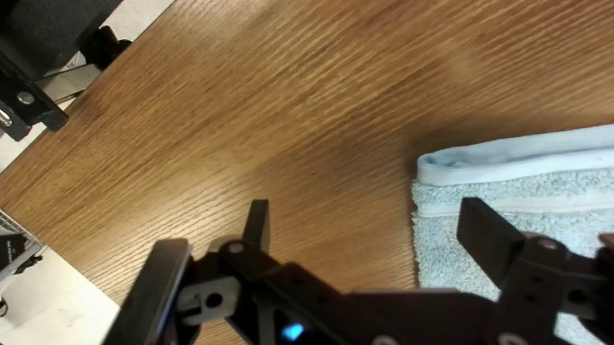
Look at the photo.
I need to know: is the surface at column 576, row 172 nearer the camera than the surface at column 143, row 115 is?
yes

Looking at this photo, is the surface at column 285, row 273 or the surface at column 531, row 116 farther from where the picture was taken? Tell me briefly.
The surface at column 531, row 116, I'd say.

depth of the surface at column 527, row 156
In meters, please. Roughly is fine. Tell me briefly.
About 0.20 metres from the camera.

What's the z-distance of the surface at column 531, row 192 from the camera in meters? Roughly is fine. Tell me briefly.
Somewhere near 0.20 metres.

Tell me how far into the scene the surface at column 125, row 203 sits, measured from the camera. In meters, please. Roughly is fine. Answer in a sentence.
It's 0.27 metres away.

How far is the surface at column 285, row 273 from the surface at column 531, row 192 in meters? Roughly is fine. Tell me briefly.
approx 0.18 metres

